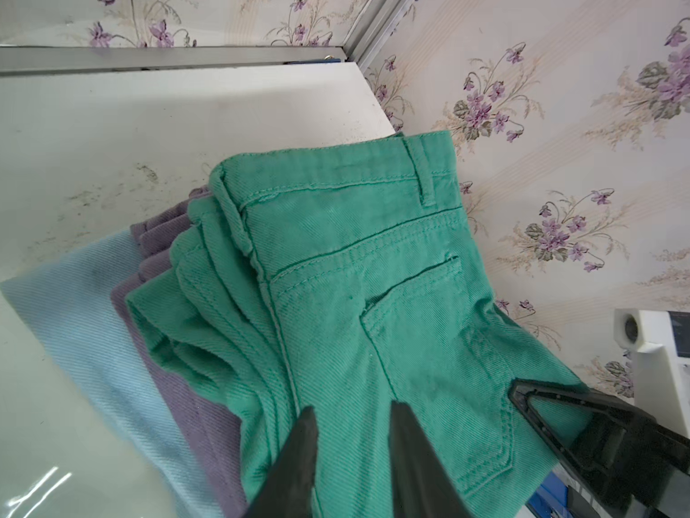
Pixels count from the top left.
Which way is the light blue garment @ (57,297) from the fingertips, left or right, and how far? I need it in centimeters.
16.0 centimeters to the left.
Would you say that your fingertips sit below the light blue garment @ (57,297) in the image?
Yes.
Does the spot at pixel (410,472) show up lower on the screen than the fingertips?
Yes.
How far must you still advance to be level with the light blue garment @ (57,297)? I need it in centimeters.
7.0 centimeters.
